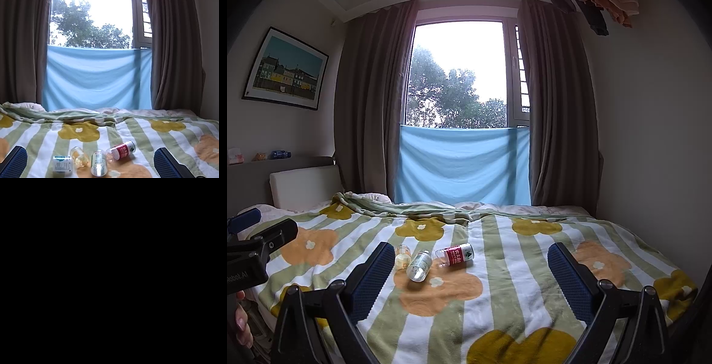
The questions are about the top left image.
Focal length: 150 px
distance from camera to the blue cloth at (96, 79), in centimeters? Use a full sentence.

From where the picture was taken, the blue cloth at (96, 79) is about 144.7 centimeters away.

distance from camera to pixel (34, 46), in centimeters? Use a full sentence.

From where the picture was taken, pixel (34, 46) is about 113.0 centimeters away.

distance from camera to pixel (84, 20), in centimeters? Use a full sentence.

From where the picture was taken, pixel (84, 20) is about 139.7 centimeters away.

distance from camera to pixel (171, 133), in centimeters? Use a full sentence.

From where the picture was taken, pixel (171, 133) is about 79.5 centimeters away.

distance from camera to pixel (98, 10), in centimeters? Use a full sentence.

From where the picture was taken, pixel (98, 10) is about 141.2 centimeters away.

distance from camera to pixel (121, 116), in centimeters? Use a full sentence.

From where the picture was taken, pixel (121, 116) is about 103.1 centimeters away.

